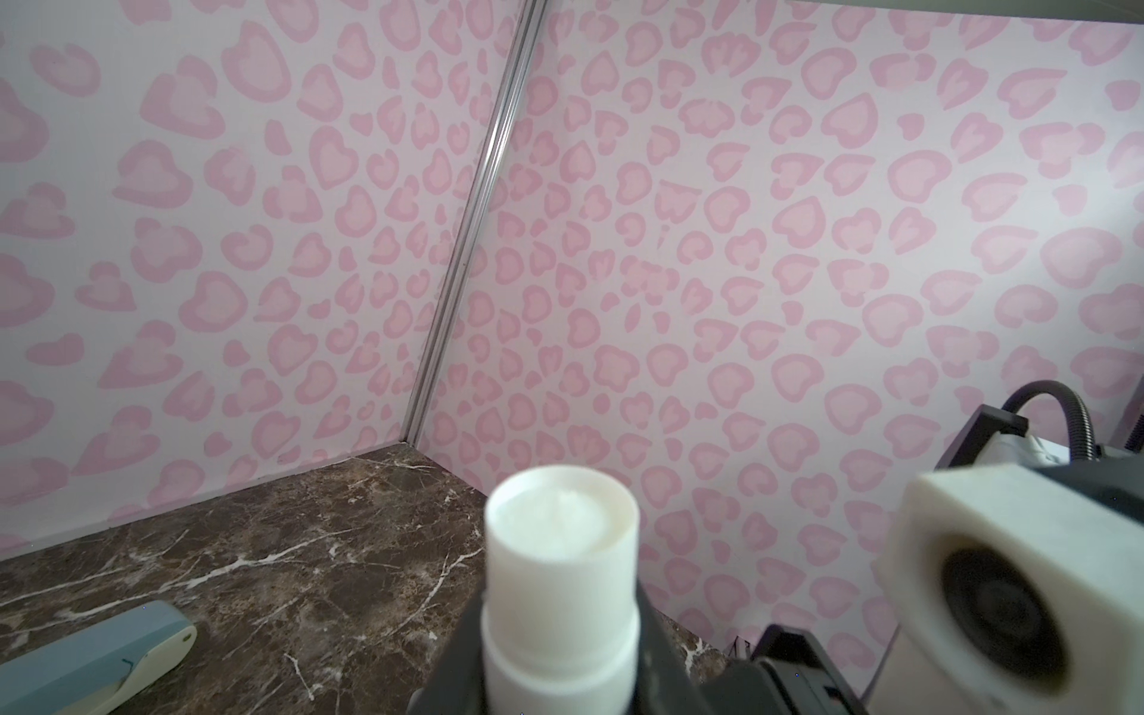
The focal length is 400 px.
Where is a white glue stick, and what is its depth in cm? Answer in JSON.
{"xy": [562, 515], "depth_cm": 6.0}
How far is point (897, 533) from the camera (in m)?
0.084
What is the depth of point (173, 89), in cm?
40.3
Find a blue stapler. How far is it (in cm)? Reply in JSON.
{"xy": [149, 651], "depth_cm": 32.4}
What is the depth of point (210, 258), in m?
0.478
